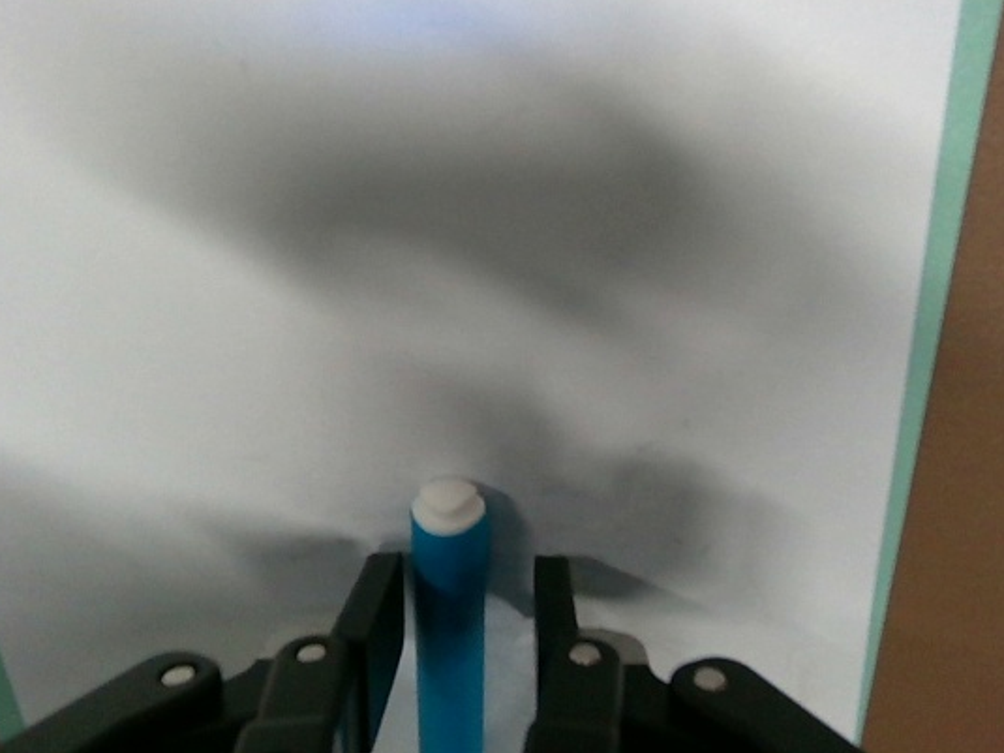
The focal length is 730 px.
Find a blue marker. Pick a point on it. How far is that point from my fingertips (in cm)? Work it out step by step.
Where the fingertips would meet: pixel (472, 602), depth ≈ 16.4 cm
Blue marker: pixel (451, 530), depth ≈ 14.6 cm
Forward = object depth - fingertip depth = 14.6 - 16.4 = -1.8 cm
Right of the fingertips ≈ -0.3 cm
Down from the fingertips ≈ -2.1 cm
Total distance = √(forward² + right² + down²) = √((-1.8)² + (-0.3)² + (-2.1)²) = 2.8 cm
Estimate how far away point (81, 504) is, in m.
0.17
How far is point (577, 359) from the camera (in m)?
0.15
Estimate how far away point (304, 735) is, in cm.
9.3
